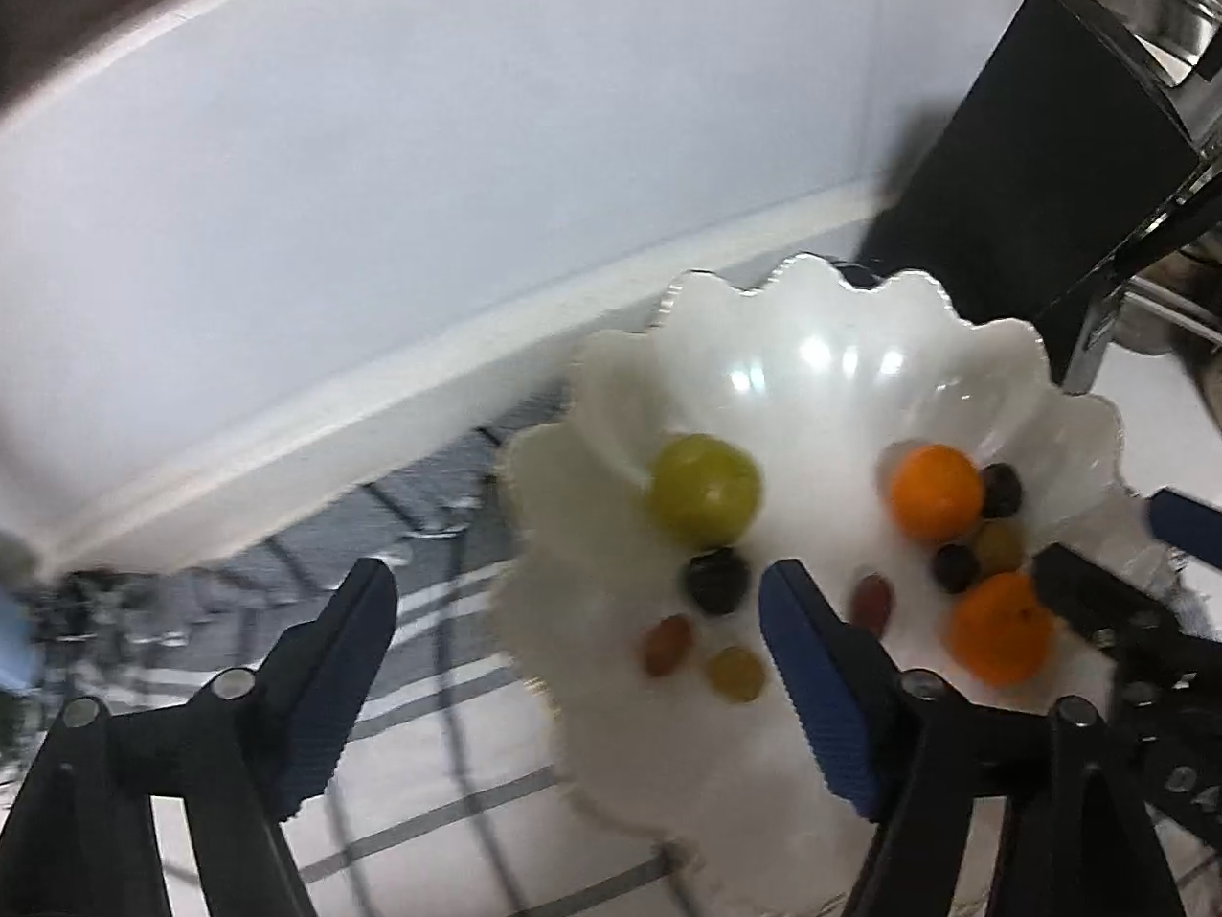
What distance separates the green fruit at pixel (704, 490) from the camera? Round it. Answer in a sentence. The camera is separated from the green fruit at pixel (704, 490) by 22 centimeters.
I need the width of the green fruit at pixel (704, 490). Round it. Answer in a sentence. Width-wise, the green fruit at pixel (704, 490) comes in at 5 centimeters.
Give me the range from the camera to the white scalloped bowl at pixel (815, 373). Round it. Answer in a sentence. The depth of the white scalloped bowl at pixel (815, 373) is 28 centimeters.
